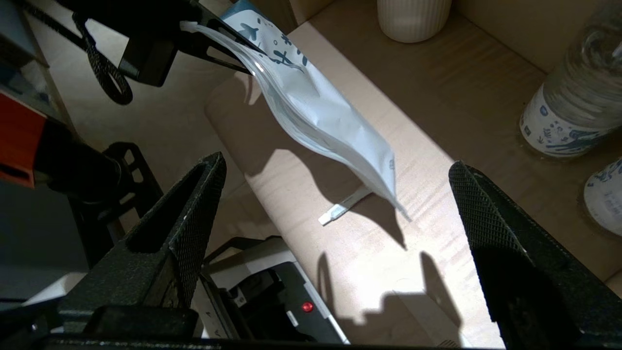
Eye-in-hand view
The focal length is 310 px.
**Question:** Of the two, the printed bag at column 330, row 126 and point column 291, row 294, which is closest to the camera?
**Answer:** printed bag at column 330, row 126

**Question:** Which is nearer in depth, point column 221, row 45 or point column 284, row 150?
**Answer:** point column 221, row 45

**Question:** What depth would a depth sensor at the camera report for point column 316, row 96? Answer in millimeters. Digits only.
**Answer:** 242

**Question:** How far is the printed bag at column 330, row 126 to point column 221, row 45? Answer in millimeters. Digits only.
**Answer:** 105

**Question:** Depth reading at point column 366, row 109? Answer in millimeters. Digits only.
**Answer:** 393

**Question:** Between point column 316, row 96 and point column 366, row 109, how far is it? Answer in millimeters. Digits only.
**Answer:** 166

